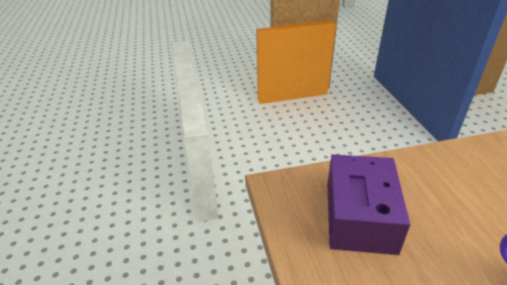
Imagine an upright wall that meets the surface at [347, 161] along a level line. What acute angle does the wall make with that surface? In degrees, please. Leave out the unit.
90
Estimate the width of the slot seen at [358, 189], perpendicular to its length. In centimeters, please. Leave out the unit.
2.3
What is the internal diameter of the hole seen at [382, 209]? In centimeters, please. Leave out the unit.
1.9
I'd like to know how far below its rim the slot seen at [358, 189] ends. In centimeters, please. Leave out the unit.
0.6
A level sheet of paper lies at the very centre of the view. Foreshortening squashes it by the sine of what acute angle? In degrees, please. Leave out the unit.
38
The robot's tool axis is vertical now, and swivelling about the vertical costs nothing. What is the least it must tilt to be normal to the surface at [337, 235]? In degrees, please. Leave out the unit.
90
